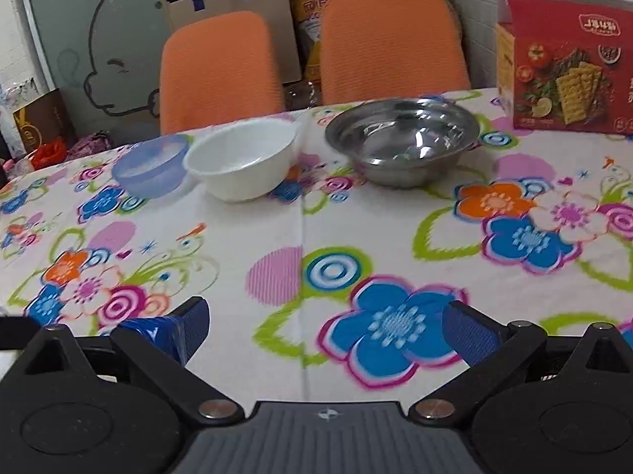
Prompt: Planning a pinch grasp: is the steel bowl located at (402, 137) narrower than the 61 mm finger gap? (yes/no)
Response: no

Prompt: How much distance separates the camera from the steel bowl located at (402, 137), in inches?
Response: 14.4 in, roughly.

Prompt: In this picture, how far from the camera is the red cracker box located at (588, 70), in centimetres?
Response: Close to 31.7 cm.

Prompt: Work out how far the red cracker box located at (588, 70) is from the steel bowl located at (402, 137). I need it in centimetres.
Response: Somewhere around 23.4 cm.

